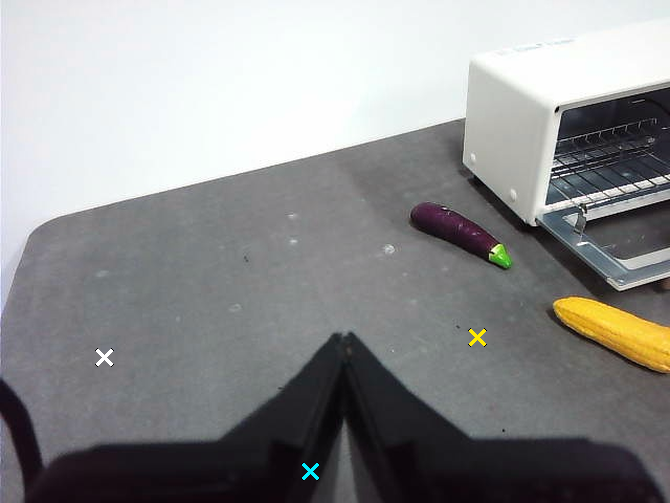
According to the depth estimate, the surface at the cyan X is 7.9 cm from the camera.
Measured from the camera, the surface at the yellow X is 54.2 cm away.
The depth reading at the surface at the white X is 57.4 cm.
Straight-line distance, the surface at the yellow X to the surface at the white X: 44.2 cm.
